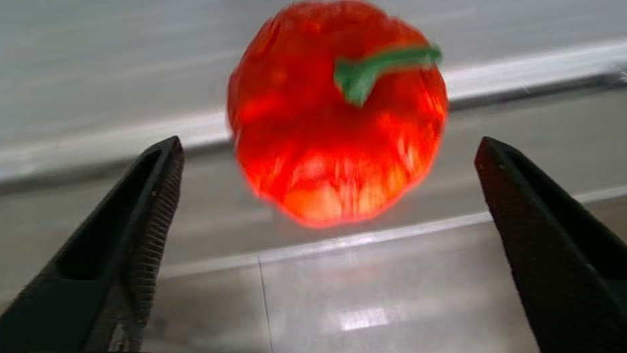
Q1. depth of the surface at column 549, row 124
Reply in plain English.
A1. 25.1 cm, roughly.

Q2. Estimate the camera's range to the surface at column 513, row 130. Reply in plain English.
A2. Looks like 25.0 cm.

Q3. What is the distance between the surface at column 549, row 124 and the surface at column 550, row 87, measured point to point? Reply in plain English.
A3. That's roughly 2.2 cm.

